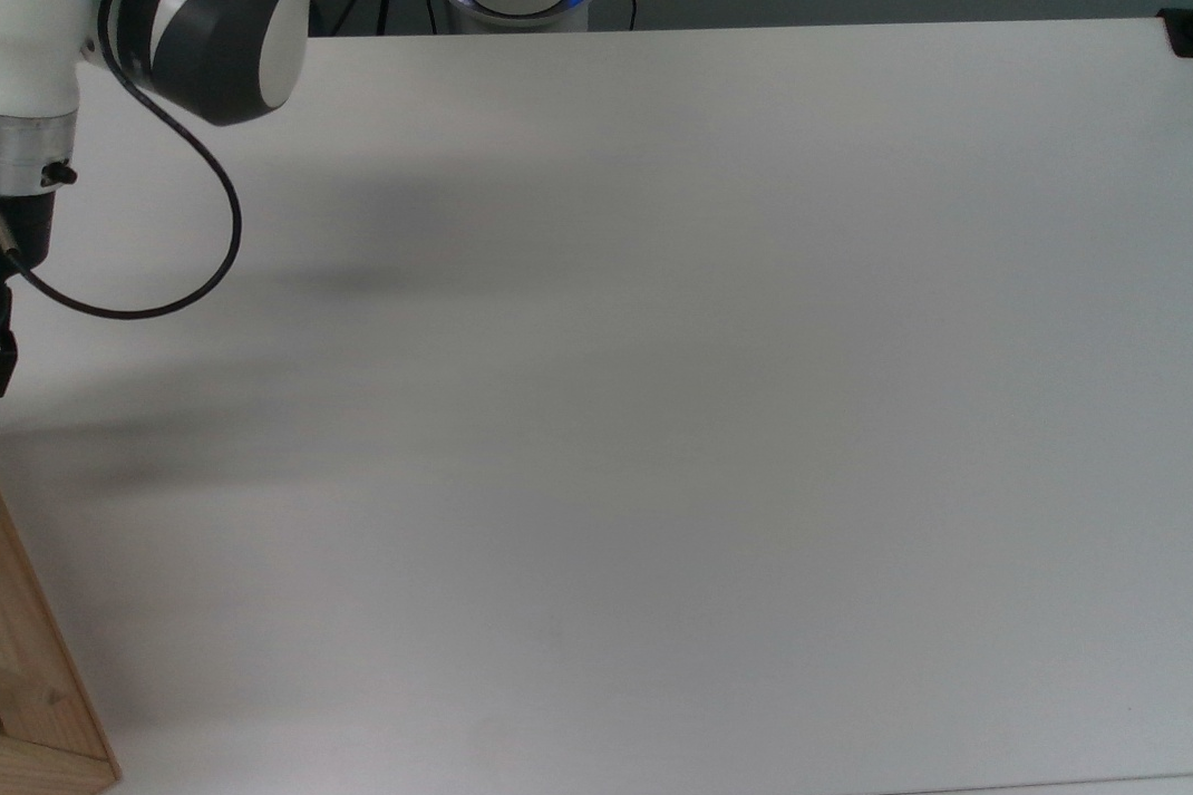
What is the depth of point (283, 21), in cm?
58.3
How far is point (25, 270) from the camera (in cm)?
59.0
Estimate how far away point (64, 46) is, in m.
0.530
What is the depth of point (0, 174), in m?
0.540
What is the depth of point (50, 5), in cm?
50.9
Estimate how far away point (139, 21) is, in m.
0.564
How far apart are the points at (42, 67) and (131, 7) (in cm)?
6.5
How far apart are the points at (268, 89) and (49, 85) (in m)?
0.115
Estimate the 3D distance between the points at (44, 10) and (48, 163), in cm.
8.7
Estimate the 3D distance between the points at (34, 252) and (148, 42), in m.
0.142
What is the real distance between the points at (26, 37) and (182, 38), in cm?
8.1
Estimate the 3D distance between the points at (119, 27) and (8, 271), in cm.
15.6
